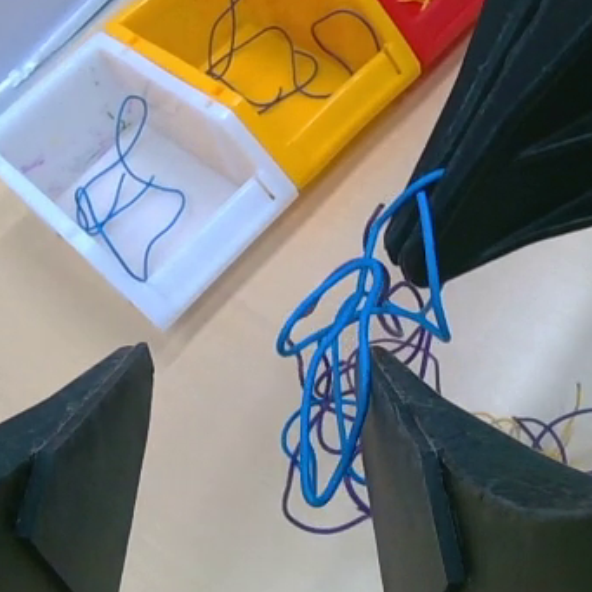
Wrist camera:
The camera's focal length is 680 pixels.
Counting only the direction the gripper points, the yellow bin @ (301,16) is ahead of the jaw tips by 0.37 m.
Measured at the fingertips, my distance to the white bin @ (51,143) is 0.38 m.
